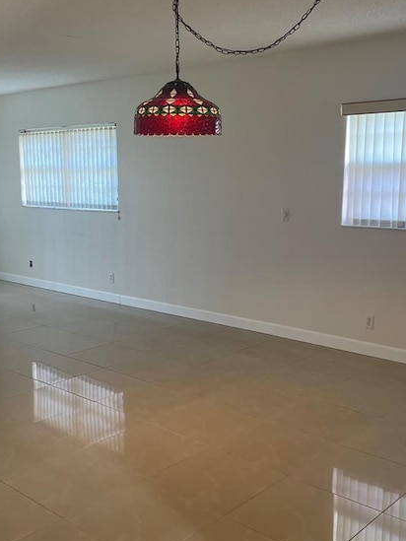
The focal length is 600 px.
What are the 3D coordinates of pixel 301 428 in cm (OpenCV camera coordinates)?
(60, 97, 374)

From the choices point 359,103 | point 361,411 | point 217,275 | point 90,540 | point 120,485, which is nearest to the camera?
point 90,540

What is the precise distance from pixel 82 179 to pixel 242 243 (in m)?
2.61

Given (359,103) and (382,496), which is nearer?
(382,496)

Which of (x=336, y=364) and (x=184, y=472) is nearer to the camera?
(x=184, y=472)

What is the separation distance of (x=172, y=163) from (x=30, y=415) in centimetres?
337

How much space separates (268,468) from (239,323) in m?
2.87

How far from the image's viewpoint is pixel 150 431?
3.67 meters

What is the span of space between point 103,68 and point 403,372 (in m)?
4.04

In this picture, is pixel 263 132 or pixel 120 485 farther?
pixel 263 132

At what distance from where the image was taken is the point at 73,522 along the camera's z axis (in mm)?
2713

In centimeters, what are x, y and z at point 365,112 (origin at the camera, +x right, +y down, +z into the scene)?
(130, -127, 493)

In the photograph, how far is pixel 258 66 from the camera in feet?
18.3

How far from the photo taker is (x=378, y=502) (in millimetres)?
2945

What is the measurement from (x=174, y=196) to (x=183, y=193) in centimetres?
14

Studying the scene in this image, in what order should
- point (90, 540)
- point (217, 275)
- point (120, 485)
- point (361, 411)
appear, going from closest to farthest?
point (90, 540), point (120, 485), point (361, 411), point (217, 275)

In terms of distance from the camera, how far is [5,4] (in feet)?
12.0

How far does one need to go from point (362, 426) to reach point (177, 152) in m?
3.61

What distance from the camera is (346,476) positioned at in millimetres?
3172

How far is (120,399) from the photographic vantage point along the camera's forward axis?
13.6 ft

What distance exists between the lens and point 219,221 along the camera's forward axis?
6.07m

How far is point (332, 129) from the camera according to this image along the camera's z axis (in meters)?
5.16

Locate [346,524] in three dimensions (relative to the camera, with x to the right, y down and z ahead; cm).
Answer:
(65, 116, 275)
